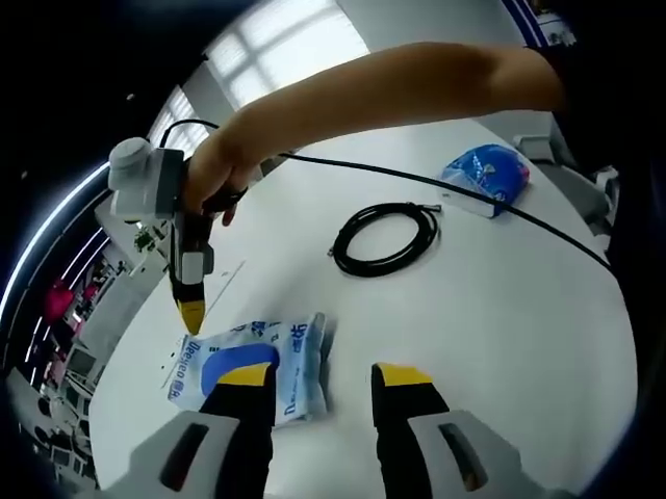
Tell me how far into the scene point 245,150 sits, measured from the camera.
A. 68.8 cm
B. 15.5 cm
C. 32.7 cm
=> B
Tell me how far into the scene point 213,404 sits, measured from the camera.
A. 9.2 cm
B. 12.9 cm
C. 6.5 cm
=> C
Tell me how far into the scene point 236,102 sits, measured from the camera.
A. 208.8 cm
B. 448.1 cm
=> A
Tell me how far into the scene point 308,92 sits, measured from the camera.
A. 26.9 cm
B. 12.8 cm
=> B
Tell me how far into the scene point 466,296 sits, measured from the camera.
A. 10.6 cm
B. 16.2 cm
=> B
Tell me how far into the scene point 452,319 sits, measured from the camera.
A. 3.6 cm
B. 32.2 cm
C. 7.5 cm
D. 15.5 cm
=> D
